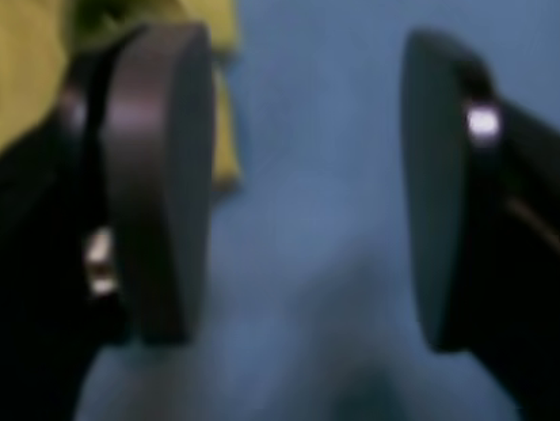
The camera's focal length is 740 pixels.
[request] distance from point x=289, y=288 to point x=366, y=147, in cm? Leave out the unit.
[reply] 4.0
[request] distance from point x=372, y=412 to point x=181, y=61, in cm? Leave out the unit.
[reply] 10.9
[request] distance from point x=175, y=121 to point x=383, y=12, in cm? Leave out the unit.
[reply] 11.0
